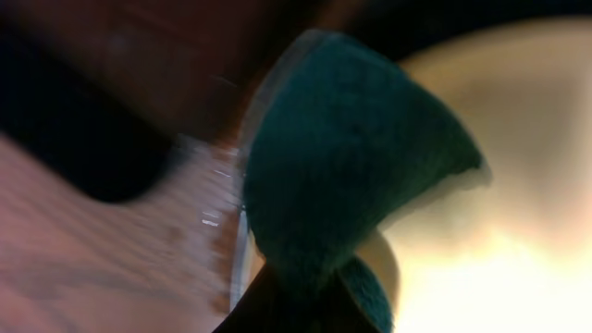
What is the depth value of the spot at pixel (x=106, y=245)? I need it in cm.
14.5 centimetres
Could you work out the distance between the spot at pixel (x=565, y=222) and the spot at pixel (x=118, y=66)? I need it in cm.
18.0 centimetres
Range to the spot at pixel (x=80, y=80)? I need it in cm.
12.9 centimetres
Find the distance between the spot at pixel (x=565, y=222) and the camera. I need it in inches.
4.1 inches
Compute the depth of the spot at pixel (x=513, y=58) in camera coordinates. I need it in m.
0.094 metres
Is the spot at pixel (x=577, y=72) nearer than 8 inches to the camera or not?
yep
